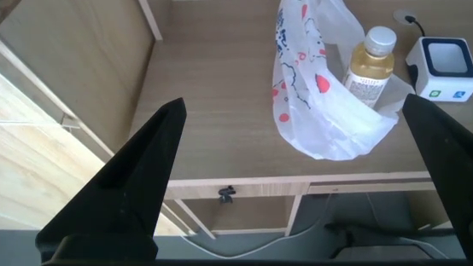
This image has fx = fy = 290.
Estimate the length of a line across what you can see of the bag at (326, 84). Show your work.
Physical size ≈ 26.8 cm
Opposite edges: (277, 18), (373, 146)
Size in the image = sqrt((373 - 277)^2 + (146 - 18)^2) = 160 px
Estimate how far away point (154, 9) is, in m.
0.57
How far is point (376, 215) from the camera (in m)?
1.10
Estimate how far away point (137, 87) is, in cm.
56.0
